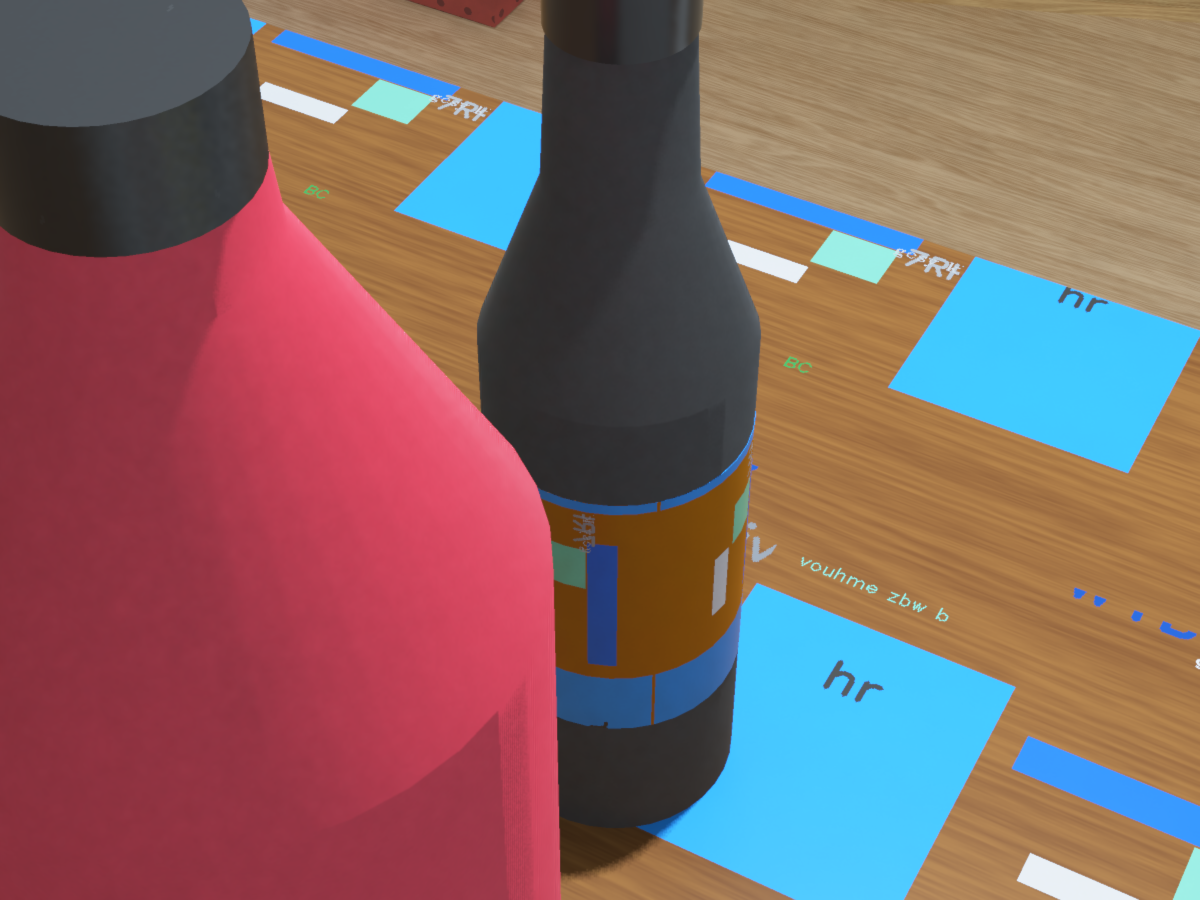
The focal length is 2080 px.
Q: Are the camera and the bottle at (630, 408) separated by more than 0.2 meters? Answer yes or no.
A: yes
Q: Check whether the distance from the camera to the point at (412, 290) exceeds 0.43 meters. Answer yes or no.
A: yes
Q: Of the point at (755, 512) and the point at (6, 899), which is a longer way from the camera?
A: the point at (755, 512)
